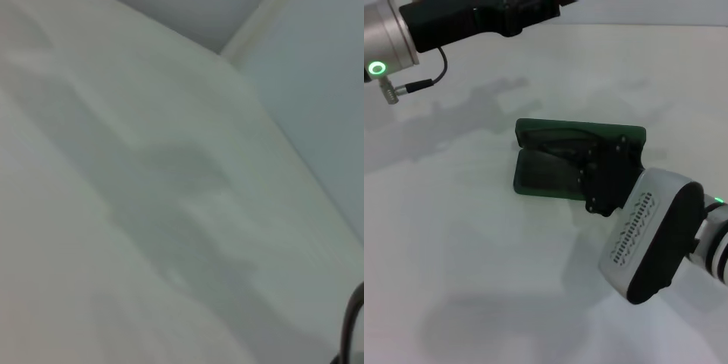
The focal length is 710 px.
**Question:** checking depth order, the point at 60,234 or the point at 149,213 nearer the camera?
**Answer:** The point at 60,234

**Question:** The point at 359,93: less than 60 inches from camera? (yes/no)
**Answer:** Yes

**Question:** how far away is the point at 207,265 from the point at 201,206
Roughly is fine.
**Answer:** 2 inches

